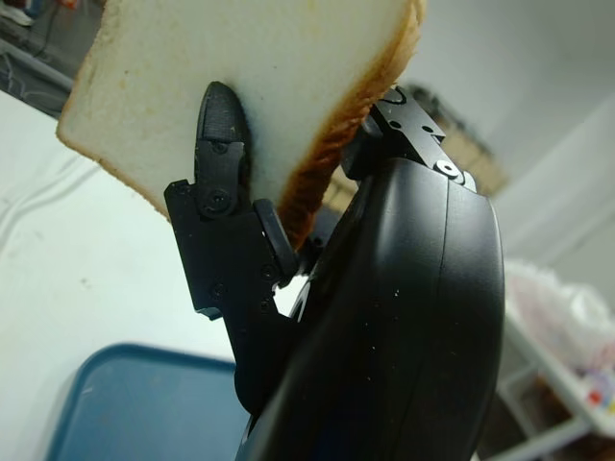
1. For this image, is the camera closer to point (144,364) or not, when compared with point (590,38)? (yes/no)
Yes.
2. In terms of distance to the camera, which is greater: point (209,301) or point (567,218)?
point (567,218)
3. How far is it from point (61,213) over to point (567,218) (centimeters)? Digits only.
415.5
